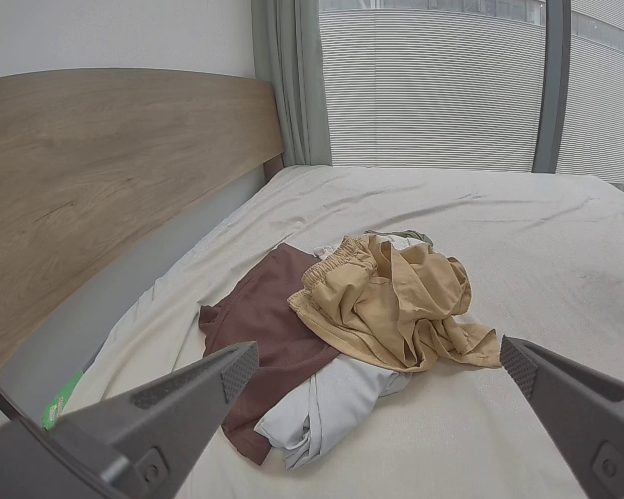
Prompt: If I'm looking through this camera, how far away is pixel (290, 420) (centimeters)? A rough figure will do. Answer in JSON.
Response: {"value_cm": 27}

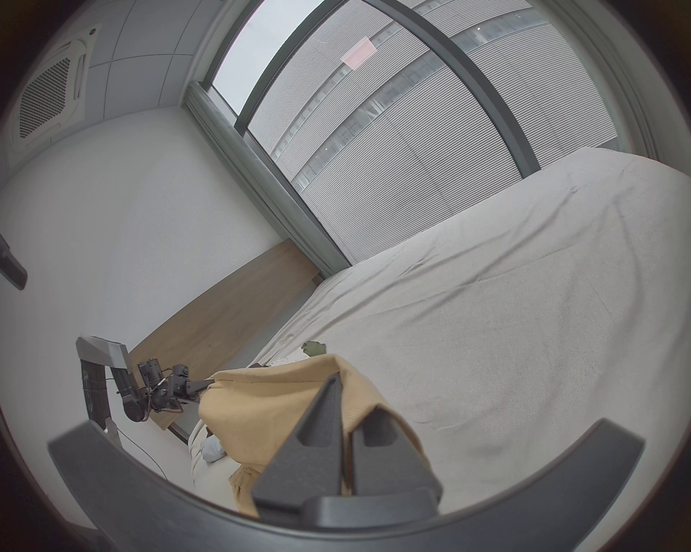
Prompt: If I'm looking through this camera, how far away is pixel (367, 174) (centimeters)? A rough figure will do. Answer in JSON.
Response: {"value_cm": 113}

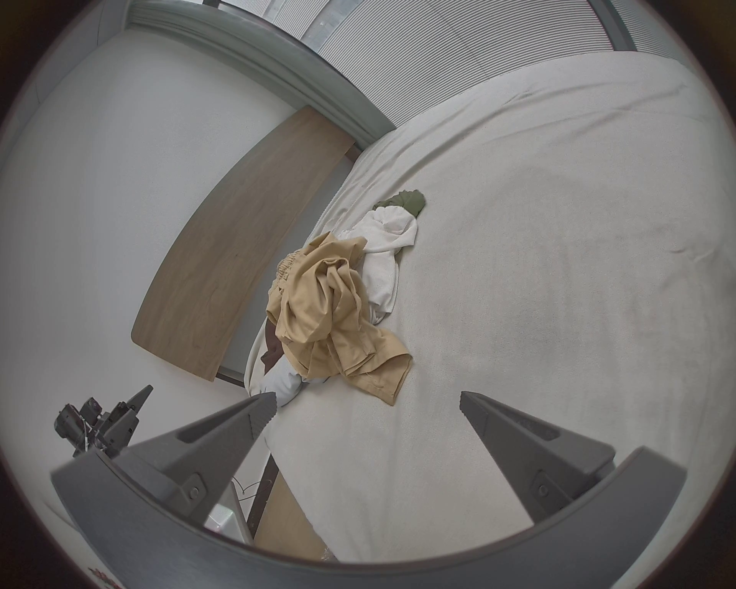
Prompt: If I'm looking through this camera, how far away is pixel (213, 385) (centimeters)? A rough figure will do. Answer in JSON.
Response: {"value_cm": 66}

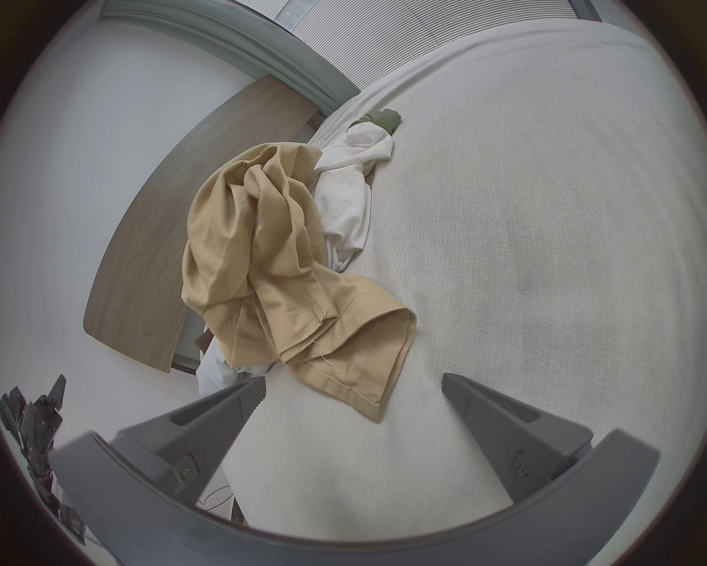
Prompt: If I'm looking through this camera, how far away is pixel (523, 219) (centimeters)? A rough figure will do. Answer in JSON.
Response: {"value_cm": 8}

